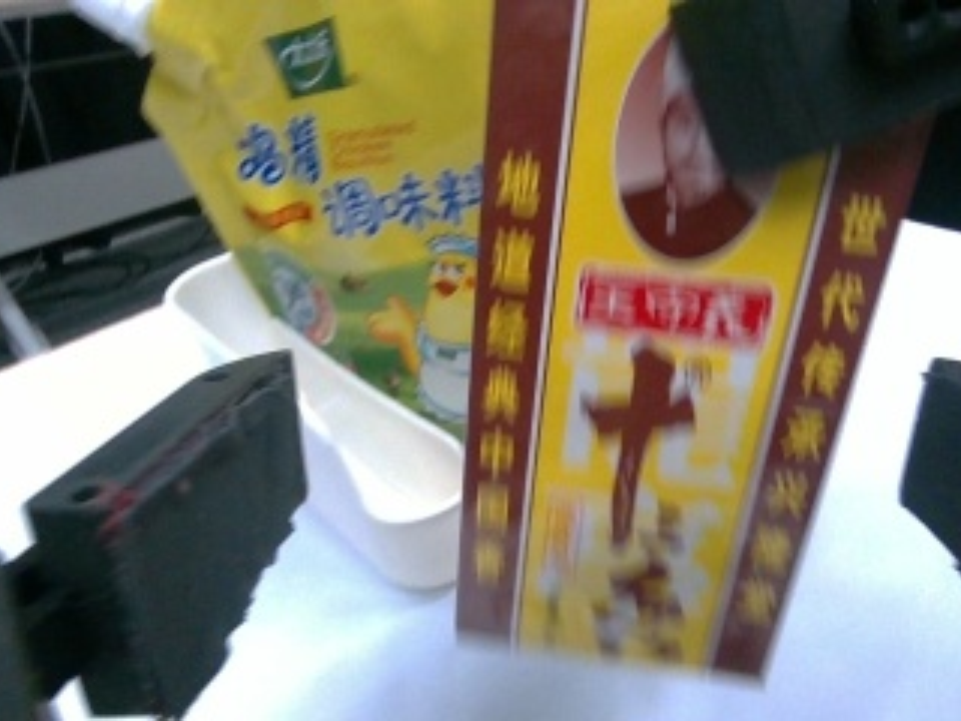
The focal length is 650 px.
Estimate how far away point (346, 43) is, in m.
0.188
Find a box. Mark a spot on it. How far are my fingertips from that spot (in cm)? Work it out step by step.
Where the fingertips would meet: pixel (599, 404), depth ≈ 11.4 cm
Box: pixel (677, 280), depth ≈ 10.1 cm
Forward = object depth - fingertip depth = 10.1 - 11.4 = -1.3 cm
Right of the fingertips ≈ 1.1 cm
Down from the fingertips ≈ -2.0 cm
Straight-line distance = sqrt(forward^2 + right^2 + down^2) = sqrt((-1.3)^2 + 1.1^2 + (-2.0)^2) = 2.6 cm
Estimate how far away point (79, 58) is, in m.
1.477
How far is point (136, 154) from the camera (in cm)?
149.4
